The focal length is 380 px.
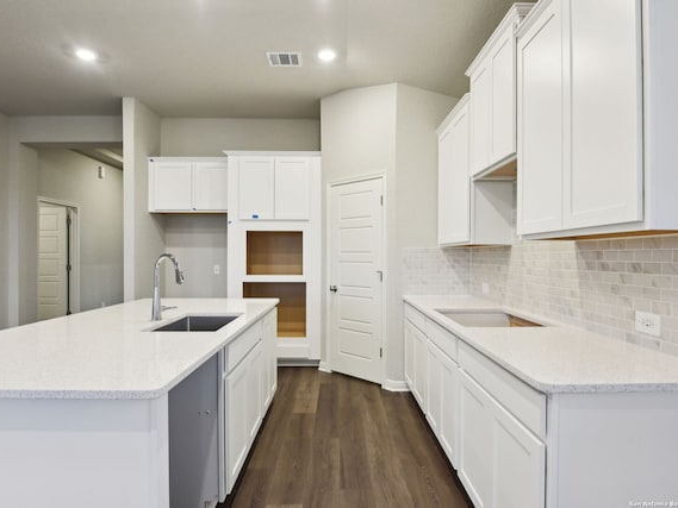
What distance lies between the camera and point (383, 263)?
144 inches

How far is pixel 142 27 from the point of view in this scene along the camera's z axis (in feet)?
9.61

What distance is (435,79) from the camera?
11.6 ft

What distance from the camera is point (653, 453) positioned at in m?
1.13

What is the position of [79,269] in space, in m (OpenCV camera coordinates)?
(-4.18, 0.25, 6.21)

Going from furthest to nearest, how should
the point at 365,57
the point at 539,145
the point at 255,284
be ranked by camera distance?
the point at 255,284 > the point at 365,57 > the point at 539,145

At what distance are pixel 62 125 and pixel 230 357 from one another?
468 centimetres

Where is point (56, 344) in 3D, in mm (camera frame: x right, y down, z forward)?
(-1244, 400, 1702)

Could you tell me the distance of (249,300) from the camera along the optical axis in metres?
3.36

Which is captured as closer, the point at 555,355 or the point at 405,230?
the point at 555,355

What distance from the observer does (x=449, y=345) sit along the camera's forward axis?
2.15 m

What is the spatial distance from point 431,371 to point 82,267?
6.14 m

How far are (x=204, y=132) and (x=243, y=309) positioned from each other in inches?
122

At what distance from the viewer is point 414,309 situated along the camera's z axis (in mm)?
3177

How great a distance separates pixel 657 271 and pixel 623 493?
832 mm

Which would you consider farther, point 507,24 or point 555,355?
point 507,24

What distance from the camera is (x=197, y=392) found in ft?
6.09

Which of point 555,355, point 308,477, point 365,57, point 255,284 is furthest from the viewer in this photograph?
point 255,284

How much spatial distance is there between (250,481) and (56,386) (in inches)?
53.8

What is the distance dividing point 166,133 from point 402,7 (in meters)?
3.53

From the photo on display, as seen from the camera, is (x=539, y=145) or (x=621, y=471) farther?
(x=539, y=145)

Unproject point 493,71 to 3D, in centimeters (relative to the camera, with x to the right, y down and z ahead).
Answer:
(92, -107, 219)

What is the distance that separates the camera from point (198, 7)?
104 inches
